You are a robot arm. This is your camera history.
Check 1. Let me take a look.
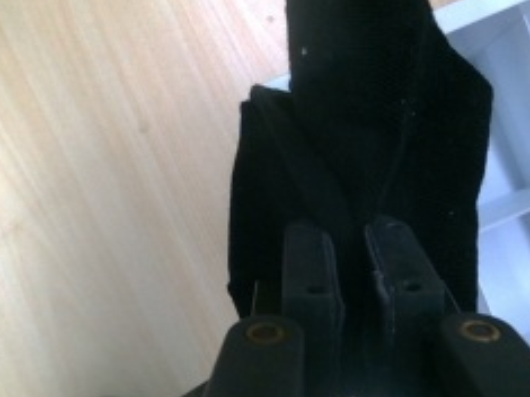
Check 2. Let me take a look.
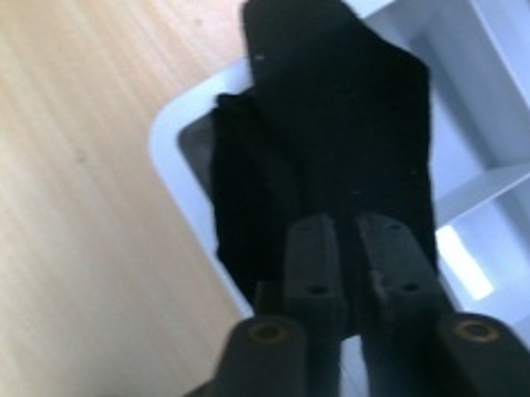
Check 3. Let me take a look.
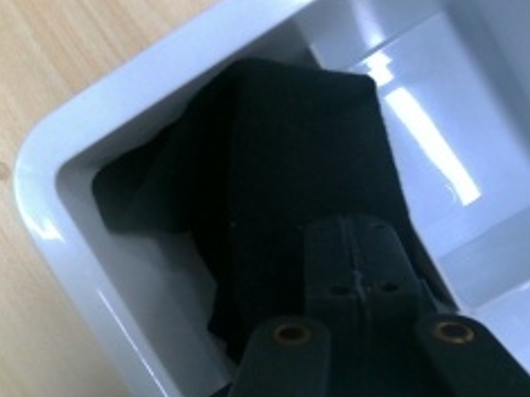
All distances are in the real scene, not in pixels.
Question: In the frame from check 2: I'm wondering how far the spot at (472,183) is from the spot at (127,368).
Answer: around 7.4 in

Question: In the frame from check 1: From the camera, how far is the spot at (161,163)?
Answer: around 10.1 in

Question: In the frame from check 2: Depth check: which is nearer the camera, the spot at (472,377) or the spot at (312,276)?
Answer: the spot at (472,377)

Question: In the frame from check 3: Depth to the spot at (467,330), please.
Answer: around 2.7 in

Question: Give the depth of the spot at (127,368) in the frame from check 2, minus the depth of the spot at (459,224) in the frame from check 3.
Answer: 3.0 in

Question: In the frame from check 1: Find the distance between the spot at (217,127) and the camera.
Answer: around 10.1 in

